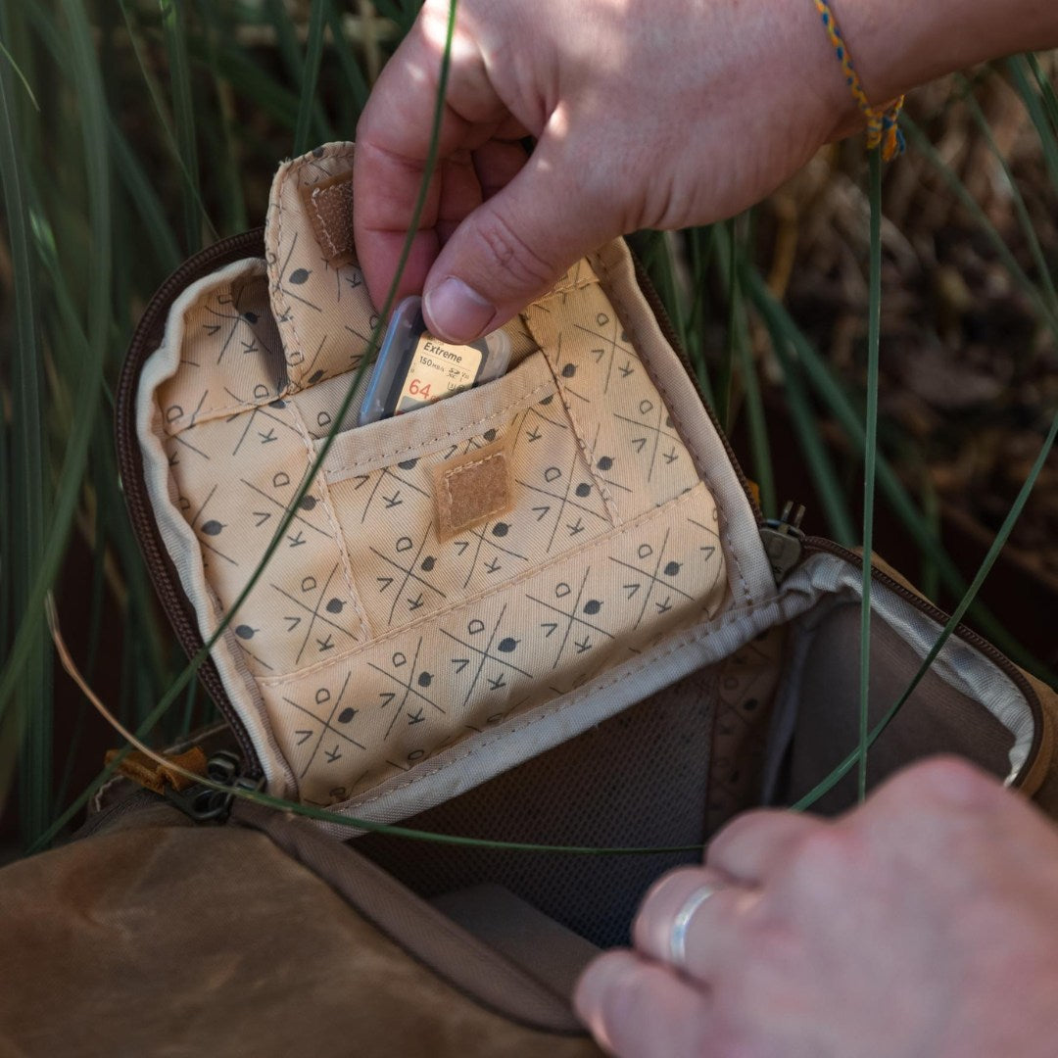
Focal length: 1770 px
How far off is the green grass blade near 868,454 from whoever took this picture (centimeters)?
That's 46.4 cm.
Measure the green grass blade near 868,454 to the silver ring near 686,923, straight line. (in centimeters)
They're about 14.2 cm apart.
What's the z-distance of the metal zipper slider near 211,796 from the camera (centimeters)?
It's about 49.9 cm away.
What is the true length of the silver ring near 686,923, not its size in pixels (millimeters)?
Roughly 19 mm.
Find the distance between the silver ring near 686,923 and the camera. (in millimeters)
The camera is 387 mm from the silver ring near 686,923.
